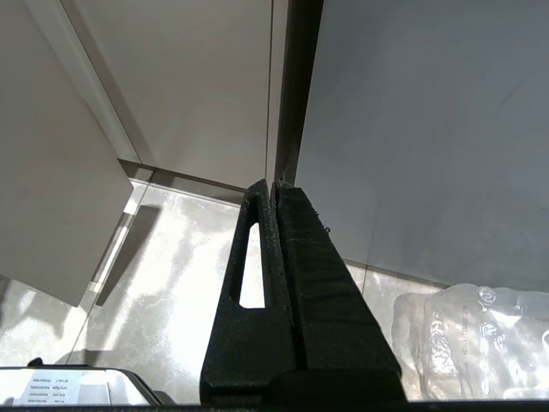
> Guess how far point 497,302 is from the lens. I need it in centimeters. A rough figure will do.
74 cm
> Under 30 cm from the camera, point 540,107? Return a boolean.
false
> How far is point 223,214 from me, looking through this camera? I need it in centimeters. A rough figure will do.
90 cm
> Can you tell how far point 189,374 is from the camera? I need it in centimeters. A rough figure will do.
76 cm
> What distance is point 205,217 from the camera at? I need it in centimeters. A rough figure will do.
90 cm
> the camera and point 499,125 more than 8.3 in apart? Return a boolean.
true
